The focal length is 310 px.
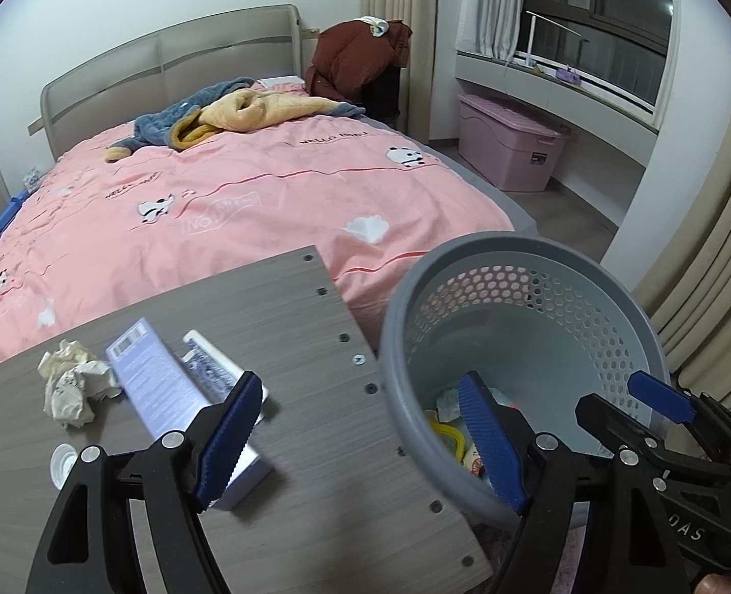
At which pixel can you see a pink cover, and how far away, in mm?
(236, 194), 462 mm

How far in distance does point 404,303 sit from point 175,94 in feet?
7.04

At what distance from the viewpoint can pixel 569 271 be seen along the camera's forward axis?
0.28 m

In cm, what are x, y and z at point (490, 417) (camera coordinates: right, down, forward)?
(3.8, 3.6, 8.5)

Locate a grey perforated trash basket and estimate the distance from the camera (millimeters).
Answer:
[551,282], 296 millimeters

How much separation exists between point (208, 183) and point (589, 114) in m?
1.67

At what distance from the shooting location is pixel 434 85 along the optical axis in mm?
1696

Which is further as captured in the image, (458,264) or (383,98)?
(383,98)

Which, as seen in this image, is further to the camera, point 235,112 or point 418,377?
point 235,112

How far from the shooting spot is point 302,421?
18.9cm

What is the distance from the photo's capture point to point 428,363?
1.176ft

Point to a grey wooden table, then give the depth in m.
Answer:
[282,322], 0.241 m

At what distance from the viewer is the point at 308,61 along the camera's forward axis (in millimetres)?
1683

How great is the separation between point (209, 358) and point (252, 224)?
28.2 cm

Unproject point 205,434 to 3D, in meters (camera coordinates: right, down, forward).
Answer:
(-0.045, 0.039, 0.074)

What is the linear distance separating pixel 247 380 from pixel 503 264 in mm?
276

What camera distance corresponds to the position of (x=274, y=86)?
4.431 feet

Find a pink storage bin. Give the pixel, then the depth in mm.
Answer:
[511, 145], 1434 mm

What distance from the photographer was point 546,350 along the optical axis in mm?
337

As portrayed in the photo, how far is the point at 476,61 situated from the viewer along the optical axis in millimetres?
1489

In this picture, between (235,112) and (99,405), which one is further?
(235,112)

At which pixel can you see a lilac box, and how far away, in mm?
(156,388), 163 mm

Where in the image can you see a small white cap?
(61, 462)
